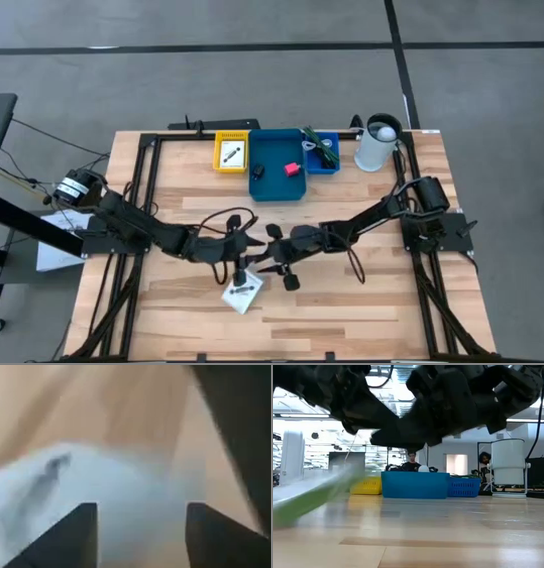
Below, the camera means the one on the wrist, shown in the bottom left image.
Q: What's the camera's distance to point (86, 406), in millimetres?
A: 287 mm
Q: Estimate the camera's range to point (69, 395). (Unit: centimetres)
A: 29.5 cm
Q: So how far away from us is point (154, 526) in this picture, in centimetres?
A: 21.9 cm
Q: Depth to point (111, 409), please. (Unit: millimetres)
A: 286 mm
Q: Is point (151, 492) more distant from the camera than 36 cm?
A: No
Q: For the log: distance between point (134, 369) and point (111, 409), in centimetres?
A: 5.4 cm
